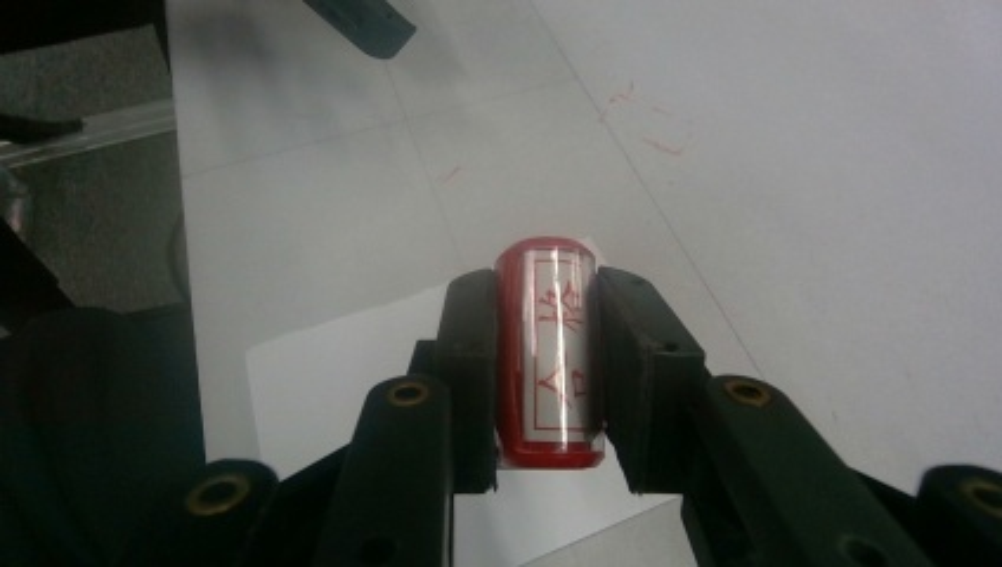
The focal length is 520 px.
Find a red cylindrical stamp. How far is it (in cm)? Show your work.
Location: (547, 381)
Endpoints: (547, 237), (551, 466)
Size in pixels = sqrt((551 - 547)^2 + (466 - 237)^2) = 229 px
True size: about 4.0 cm
Depth = focal length * true size / size in pixels = 520 * 4.0 / 229 = 9.1 cm
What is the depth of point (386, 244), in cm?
21.7
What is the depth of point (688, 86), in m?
0.266
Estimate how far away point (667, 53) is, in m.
0.278
